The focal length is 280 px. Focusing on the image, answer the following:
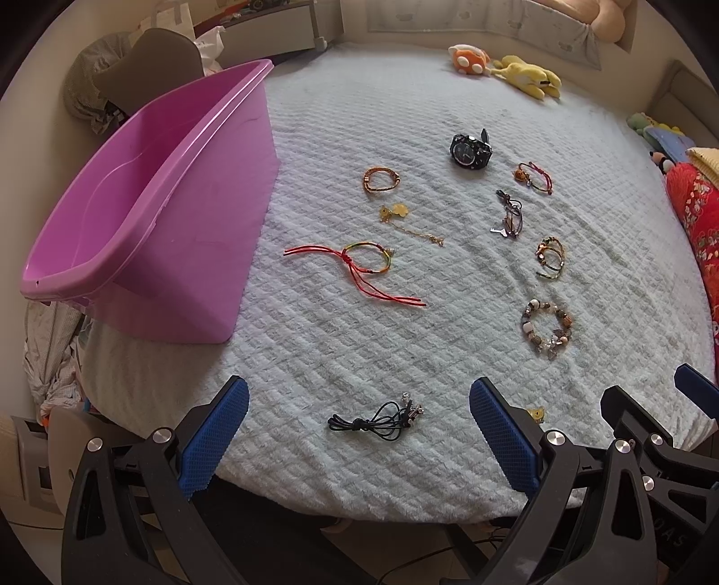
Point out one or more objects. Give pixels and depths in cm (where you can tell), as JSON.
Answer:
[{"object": "beaded bracelet", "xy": [546, 329]}, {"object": "black watch", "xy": [470, 151], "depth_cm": 35.6}, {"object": "red string bracelet", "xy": [359, 266]}, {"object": "white quilted bed", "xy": [315, 342], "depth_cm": 26.4}, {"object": "purple tub", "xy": [148, 211], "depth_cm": 11.2}, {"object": "black cord necklace", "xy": [375, 421]}]

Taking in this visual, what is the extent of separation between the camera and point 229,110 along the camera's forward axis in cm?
17.2

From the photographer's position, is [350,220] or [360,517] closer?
[360,517]

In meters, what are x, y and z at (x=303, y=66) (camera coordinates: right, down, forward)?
(-0.194, -0.805, 0.677)

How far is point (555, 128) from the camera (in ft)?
1.51

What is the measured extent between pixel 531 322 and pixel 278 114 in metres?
0.62

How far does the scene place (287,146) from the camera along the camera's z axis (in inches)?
16.74

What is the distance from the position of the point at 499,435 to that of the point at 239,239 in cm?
28.3

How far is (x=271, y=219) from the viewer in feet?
1.12

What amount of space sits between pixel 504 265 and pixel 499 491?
244 millimetres

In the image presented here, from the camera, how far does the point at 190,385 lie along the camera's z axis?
0.25 metres

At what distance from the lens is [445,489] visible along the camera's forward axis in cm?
19.5

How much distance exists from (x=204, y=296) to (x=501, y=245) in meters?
0.33

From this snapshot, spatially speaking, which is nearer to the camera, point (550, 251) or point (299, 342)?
point (299, 342)

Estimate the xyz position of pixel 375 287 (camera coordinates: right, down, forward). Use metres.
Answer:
(0.015, -0.014, 0.278)

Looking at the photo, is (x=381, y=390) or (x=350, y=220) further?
(x=350, y=220)

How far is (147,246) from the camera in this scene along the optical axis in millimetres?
125

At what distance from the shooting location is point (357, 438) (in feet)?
0.73
